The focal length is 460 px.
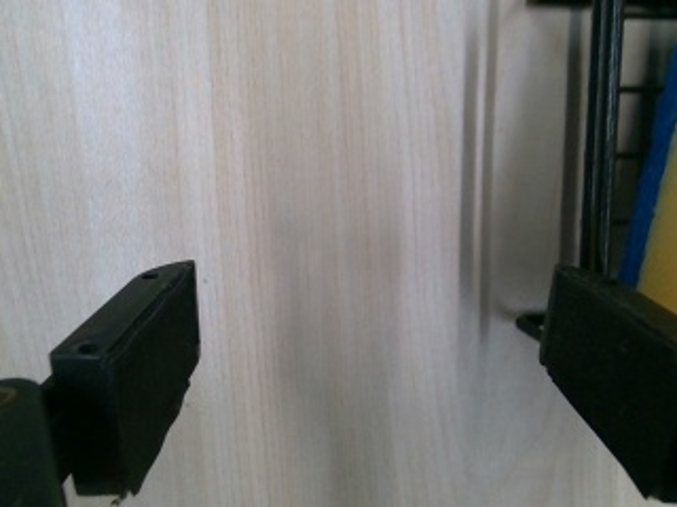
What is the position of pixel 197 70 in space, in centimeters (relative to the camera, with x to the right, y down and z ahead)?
(-4.3, -5.7, 14.0)

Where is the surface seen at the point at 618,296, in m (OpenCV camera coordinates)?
(0.047, 0.007, 0.077)

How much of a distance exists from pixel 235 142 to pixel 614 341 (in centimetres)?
11.5

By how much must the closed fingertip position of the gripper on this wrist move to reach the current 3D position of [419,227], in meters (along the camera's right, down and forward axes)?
(0.022, -0.015, 0.042)

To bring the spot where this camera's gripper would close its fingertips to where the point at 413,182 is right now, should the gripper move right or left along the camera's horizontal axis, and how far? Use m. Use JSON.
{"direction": "right", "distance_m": 0.019}

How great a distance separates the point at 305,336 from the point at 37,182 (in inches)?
3.84

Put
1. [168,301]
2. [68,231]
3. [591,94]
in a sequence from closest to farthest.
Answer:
[168,301] → [591,94] → [68,231]

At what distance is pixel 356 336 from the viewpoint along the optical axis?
6.18 inches

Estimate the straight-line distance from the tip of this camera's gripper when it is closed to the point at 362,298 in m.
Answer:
0.044

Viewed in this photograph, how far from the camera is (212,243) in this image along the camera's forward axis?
0.484 feet

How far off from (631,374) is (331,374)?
0.337ft

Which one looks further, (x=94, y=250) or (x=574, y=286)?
(x=94, y=250)

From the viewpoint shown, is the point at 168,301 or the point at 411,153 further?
the point at 411,153

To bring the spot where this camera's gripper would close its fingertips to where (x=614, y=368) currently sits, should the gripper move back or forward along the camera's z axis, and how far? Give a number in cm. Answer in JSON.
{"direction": "back", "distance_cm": 4.0}

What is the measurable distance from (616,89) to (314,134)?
0.271ft

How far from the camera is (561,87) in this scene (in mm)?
154

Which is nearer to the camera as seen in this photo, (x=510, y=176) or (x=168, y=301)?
(x=168, y=301)

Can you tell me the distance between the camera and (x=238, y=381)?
0.154 meters

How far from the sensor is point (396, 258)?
6.10 inches

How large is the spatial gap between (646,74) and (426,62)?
7.6 cm

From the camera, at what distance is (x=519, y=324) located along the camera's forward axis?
0.161 m

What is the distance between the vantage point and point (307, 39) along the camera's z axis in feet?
0.468

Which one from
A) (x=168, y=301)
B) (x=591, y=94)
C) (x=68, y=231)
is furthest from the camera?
(x=68, y=231)

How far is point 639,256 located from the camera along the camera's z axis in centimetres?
12.1

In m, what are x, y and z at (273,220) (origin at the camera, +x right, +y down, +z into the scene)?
(-0.021, -0.011, 0.149)

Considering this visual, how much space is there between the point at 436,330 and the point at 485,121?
0.072 meters

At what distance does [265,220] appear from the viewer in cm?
14.8
